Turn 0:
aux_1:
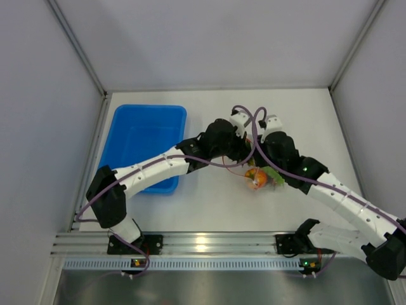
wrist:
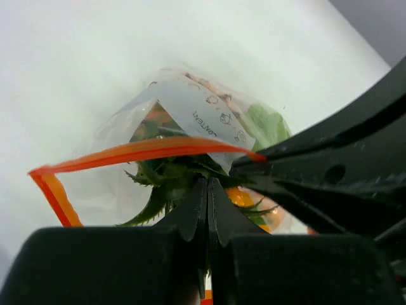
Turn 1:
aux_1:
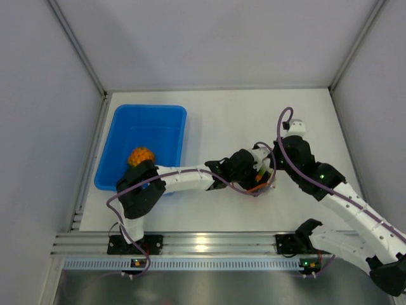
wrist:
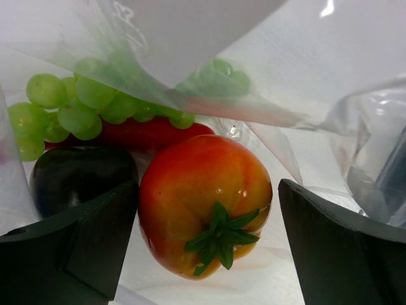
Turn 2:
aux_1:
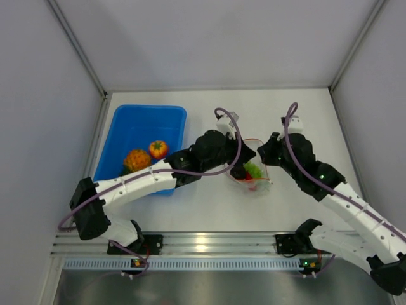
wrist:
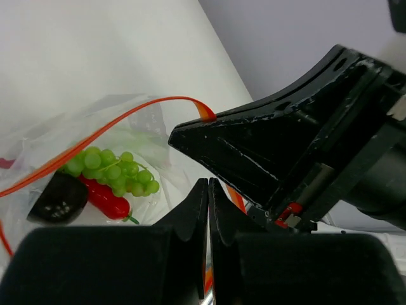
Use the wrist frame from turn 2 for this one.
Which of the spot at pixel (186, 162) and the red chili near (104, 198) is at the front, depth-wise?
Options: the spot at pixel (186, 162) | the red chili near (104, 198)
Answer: the red chili near (104, 198)
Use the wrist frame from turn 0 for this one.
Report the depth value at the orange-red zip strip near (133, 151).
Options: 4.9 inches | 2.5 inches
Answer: 4.9 inches
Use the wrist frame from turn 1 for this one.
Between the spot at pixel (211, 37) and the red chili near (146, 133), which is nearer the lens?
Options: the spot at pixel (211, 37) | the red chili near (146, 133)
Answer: the red chili near (146, 133)
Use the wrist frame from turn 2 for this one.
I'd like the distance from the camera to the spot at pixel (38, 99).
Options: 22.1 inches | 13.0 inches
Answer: 13.0 inches
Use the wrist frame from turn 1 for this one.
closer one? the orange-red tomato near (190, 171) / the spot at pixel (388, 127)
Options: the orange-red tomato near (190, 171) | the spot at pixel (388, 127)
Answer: the orange-red tomato near (190, 171)
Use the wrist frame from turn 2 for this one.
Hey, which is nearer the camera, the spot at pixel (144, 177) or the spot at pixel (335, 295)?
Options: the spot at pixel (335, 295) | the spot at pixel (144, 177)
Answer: the spot at pixel (335, 295)
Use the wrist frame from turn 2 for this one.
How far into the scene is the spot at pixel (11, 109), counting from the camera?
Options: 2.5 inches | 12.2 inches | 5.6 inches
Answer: 12.2 inches
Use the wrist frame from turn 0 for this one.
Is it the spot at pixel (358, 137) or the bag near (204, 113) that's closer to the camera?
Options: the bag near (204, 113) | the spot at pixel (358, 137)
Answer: the spot at pixel (358, 137)
